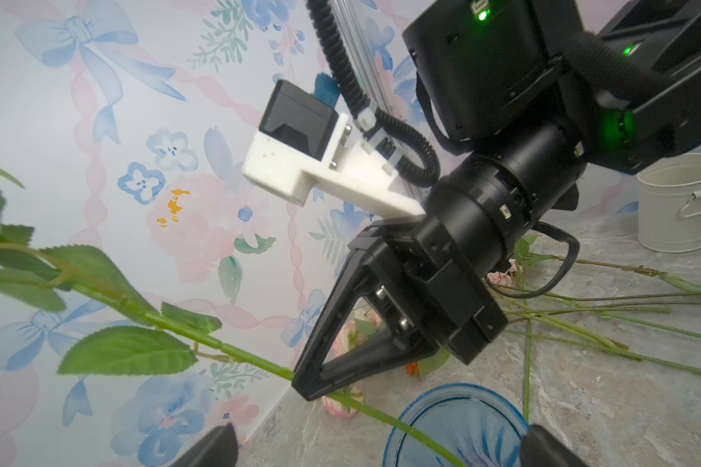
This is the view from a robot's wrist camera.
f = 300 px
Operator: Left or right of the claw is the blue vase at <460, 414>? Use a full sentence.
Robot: The side of the gripper that the blue vase at <460, 414> is on is the right.
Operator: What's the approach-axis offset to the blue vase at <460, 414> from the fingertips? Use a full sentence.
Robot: Ignoring sideways offset, the blue vase at <460, 414> is ahead of the fingertips along the gripper's pointing direction by 9.2 cm.
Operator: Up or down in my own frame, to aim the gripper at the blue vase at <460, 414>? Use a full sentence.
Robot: For pointing at the blue vase at <460, 414>, the required vertical shift in the tool frame is down.
